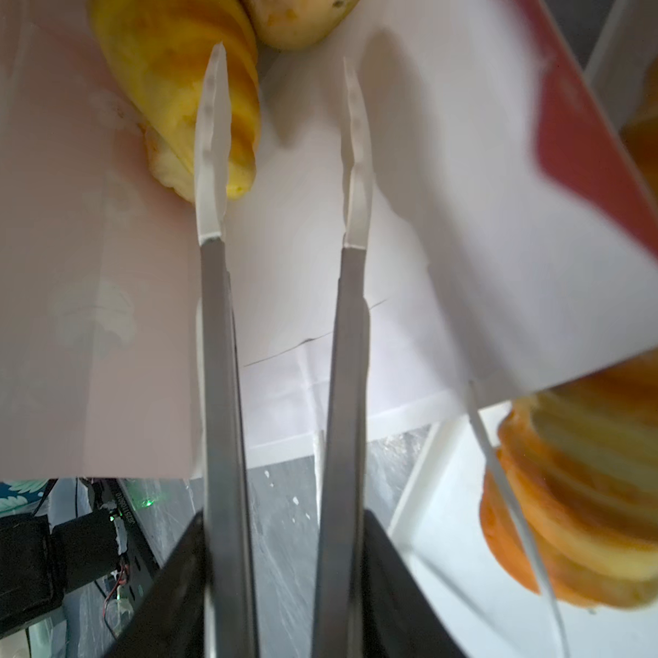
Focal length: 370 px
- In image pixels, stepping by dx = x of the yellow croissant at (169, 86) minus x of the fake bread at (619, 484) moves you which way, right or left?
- left
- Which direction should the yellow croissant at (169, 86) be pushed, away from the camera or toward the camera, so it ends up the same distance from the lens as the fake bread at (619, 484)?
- toward the camera
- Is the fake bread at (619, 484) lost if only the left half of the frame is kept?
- yes
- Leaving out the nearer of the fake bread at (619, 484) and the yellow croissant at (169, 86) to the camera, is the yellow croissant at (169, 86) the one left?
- yes
